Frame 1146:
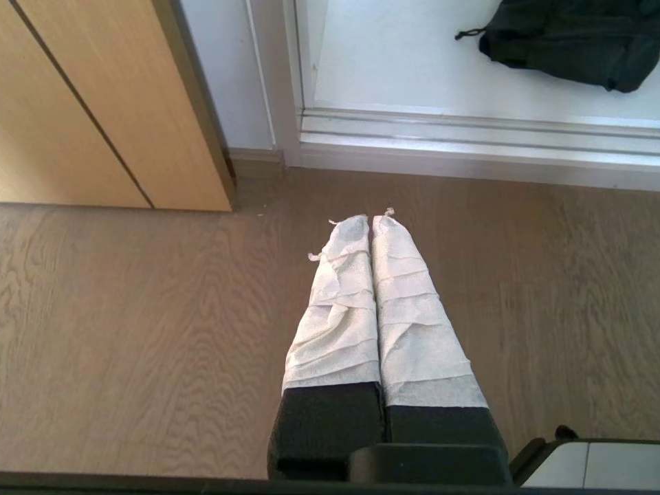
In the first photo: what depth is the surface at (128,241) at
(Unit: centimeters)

It's roughly 85.2 cm from the lens.

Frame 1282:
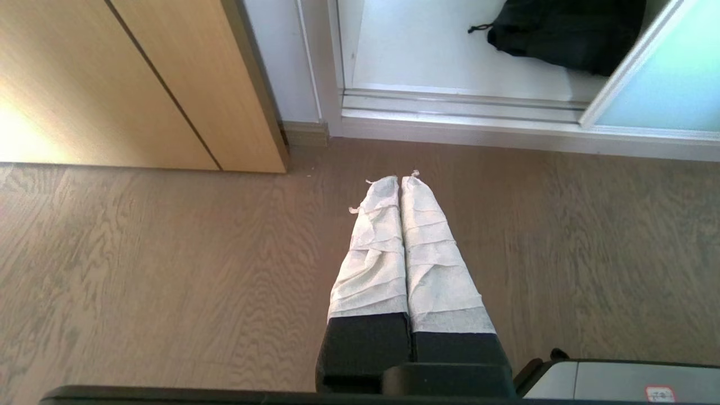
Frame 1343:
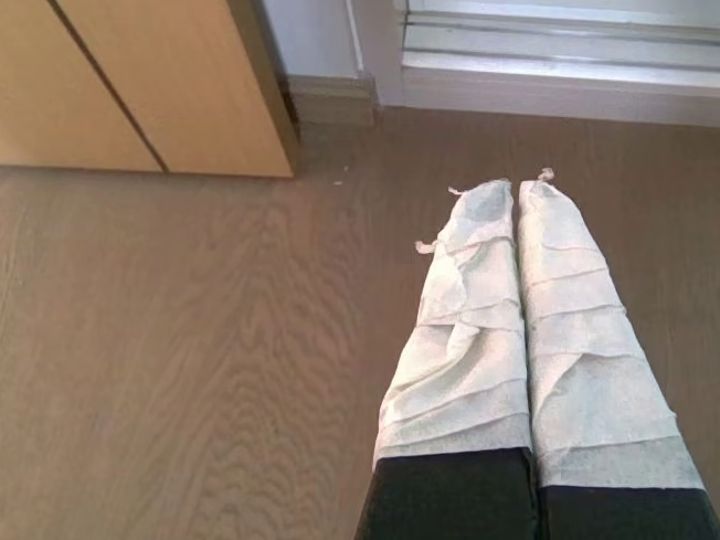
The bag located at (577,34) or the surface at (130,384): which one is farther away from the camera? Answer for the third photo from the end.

The more distant is the bag located at (577,34).

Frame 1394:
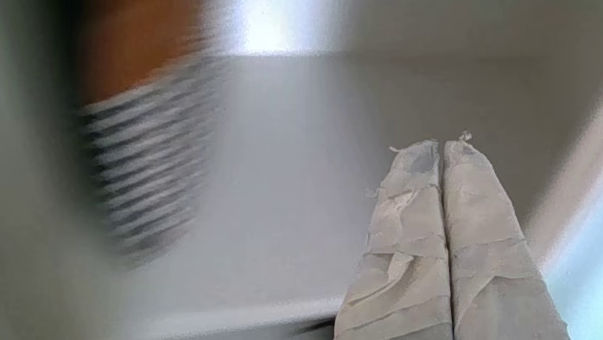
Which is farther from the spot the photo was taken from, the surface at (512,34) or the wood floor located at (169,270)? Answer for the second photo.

The more distant is the surface at (512,34).

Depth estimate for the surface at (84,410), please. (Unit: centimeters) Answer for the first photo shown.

Around 71.3 cm.

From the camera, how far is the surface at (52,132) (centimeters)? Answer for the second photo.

76.1 cm from the camera.

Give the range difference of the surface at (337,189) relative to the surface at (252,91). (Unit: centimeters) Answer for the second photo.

By about 25.6 cm.

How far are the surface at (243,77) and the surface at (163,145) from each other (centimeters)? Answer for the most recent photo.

I'd say 36.7 cm.

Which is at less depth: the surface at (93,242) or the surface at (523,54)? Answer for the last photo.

It looks like the surface at (93,242) is nearer.

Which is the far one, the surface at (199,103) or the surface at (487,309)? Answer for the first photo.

the surface at (487,309)

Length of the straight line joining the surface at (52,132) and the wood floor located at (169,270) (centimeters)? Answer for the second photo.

37.6 cm or so.

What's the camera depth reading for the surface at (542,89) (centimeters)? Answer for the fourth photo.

I'd estimate 100.9 cm.

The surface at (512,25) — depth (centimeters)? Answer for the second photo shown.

It's about 93.8 cm away.

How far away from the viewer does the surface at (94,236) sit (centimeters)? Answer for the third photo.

That's 89.2 cm.

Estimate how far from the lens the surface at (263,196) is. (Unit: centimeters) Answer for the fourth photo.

It's 75.4 cm away.

